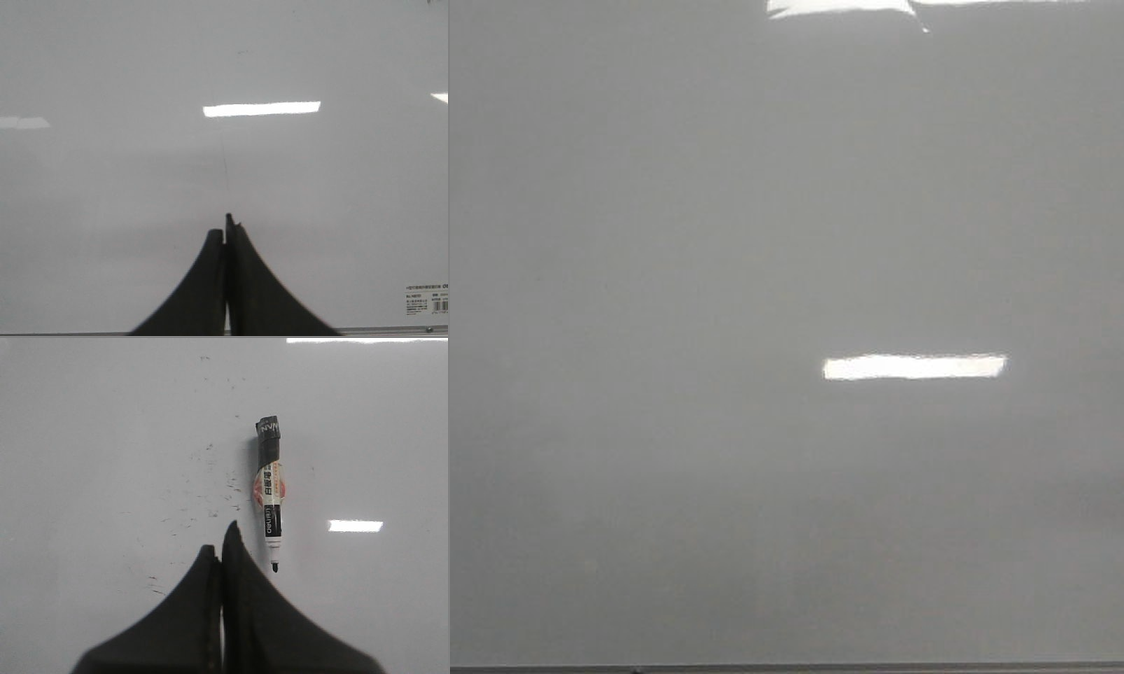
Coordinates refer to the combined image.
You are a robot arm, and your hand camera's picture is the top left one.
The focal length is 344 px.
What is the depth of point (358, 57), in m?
0.292
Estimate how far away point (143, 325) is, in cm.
6.5
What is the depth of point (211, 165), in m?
0.301
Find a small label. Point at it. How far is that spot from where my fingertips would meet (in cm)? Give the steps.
Where the fingertips would meet: at (230, 254), depth ≈ 11.7 cm
Small label: at (426, 297), depth ≈ 29.9 cm
Ahead = object depth - fingertip depth = 29.9 - 11.7 = 18.2 cm
Right of the fingertips ≈ 17.3 cm
Down from the fingertips ≈ 8.7 cm
Straight-line distance = sqrt(ahead^2 + right^2 + down^2) = sqrt(18.2^2 + 17.3^2 + 8.7^2) = 26.6 cm
